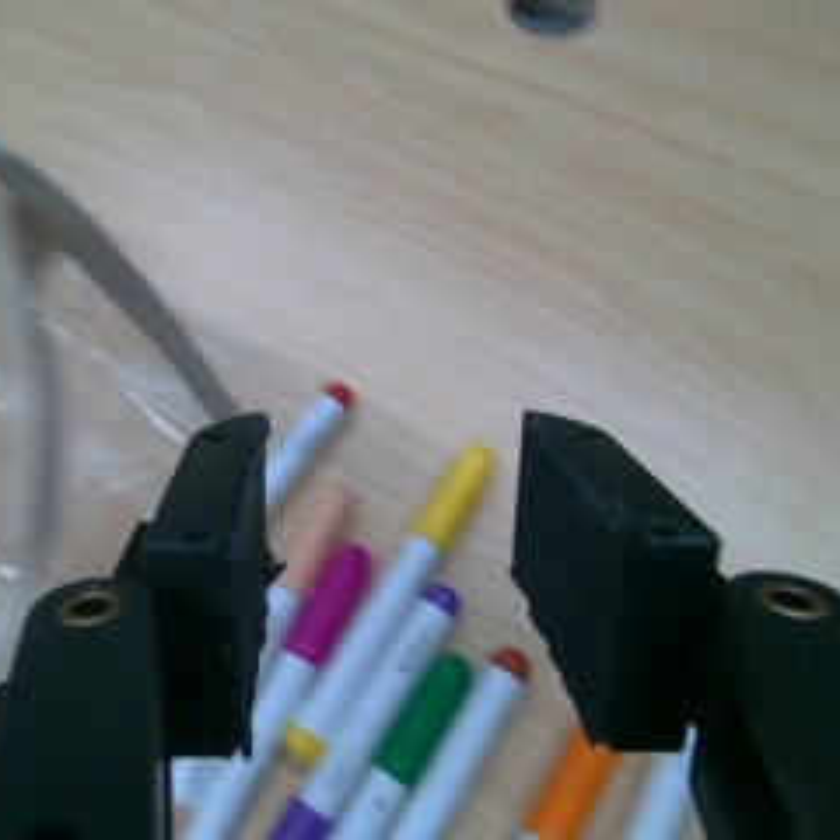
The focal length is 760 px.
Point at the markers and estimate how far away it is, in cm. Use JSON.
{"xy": [453, 488], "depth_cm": 29.5}
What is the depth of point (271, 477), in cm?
30.3
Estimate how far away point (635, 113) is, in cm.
38.7
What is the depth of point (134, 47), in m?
0.429
